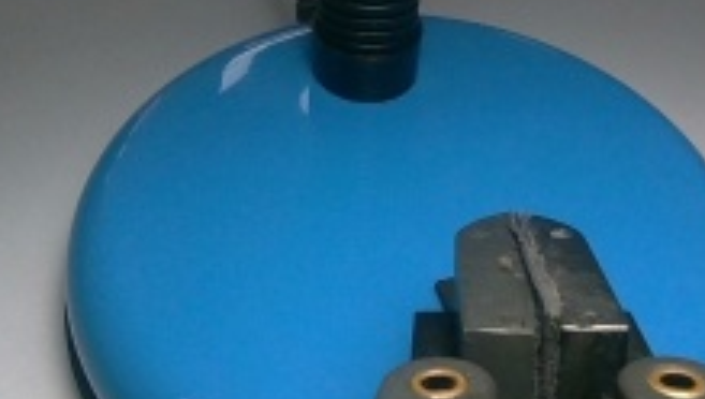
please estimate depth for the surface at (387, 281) 123 mm
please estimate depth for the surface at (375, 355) 113 mm
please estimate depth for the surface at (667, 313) 118 mm
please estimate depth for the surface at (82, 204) 142 mm
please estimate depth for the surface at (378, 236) 130 mm
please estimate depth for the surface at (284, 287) 123 mm
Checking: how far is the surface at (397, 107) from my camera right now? 156 mm
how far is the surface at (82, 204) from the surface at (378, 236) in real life 58 mm
